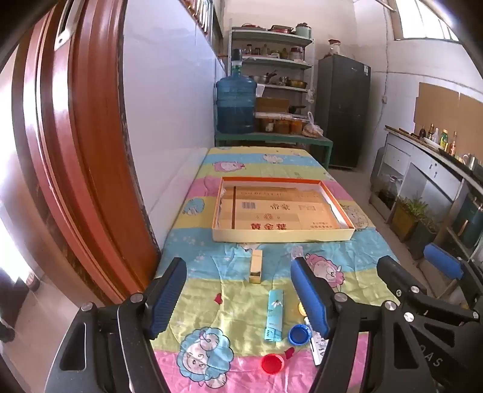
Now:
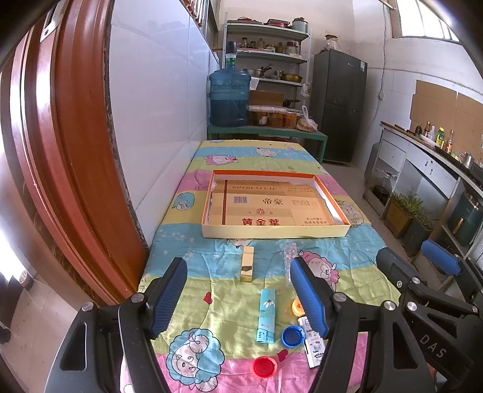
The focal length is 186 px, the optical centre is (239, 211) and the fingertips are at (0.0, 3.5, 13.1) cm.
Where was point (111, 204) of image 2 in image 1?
[126, 209]
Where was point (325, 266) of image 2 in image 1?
[330, 268]
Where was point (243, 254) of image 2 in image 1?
[252, 257]
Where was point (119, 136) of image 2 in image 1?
[133, 143]
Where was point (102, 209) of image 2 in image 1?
[118, 213]
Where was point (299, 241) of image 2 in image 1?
[306, 245]
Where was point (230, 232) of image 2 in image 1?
[239, 236]
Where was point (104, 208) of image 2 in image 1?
[119, 212]
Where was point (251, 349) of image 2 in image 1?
[260, 347]
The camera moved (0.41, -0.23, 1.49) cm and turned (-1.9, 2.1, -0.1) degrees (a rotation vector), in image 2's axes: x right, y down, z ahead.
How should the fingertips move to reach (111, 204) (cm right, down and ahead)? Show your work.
In image 1: (126, 209)
Lens distortion: too large to triangulate
Depth ≈ 21.1 cm
Right of the camera ≈ -17.4 cm
Down from the camera ≈ -0.9 cm
From the fingertips = (right, down, depth) − fingertips = (-17.4, -0.9, 21.1) − (0.0, 3.5, 13.1) = (-17.4, -4.4, 8.0) cm
Between the fingers? no
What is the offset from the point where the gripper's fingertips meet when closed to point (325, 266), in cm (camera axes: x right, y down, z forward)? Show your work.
In image 1: (330, 268)
Lens distortion: too large to triangulate
Depth ≈ 29.4 cm
Right of the camera ≈ 15.3 cm
Down from the camera ≈ 9.8 cm
From the fingertips = (right, down, depth) − fingertips = (15.3, 9.8, 29.4) − (0.0, 3.5, 13.1) = (15.3, 6.3, 16.3) cm
Between the fingers? no
